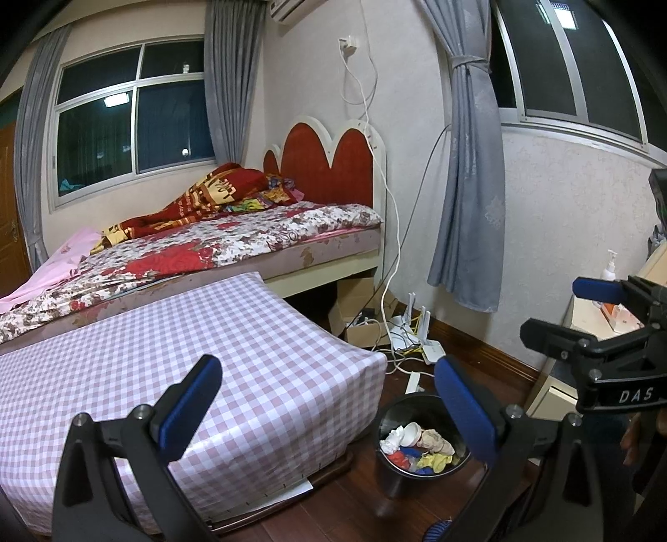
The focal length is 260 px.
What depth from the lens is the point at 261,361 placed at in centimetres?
41.4

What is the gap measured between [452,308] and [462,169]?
2.018 ft

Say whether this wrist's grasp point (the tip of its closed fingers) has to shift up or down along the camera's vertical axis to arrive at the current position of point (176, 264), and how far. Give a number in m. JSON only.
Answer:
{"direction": "up", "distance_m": 0.100}

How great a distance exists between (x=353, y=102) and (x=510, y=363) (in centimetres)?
149.6

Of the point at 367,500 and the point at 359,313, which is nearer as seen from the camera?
the point at 367,500

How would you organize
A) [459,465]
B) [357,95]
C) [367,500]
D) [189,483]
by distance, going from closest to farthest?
1. [189,483]
2. [459,465]
3. [367,500]
4. [357,95]

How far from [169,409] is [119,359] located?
52.4 cm

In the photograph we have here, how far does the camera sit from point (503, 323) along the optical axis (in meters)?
0.844

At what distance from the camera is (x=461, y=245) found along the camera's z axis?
2.518ft

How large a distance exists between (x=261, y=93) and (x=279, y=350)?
2418 millimetres

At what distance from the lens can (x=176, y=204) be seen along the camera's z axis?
1.539 metres

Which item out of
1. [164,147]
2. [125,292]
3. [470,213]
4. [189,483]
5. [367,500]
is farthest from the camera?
[164,147]

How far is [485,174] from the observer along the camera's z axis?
24.27 inches

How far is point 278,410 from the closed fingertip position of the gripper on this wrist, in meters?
0.245

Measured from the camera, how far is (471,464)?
20.85 inches

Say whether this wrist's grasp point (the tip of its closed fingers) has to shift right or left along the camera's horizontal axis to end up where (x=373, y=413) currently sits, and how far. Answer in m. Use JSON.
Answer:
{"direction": "right", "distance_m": 0.098}

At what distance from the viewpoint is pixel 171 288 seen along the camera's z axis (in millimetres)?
706

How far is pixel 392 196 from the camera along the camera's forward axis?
115.6 cm

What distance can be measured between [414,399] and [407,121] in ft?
3.585

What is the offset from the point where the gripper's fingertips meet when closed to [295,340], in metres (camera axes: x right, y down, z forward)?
(-0.056, 0.068, 0.335)

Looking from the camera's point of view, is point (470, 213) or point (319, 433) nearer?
point (319, 433)

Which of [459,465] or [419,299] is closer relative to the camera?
[459,465]

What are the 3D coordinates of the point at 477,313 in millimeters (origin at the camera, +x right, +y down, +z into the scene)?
(639, 121, 947)

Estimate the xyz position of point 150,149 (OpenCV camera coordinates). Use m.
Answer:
(-1.488, -1.146, 1.555)

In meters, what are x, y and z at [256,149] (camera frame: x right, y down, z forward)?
(-0.642, -1.237, 2.049)

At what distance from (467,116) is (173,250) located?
3.663ft

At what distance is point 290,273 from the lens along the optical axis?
976 millimetres
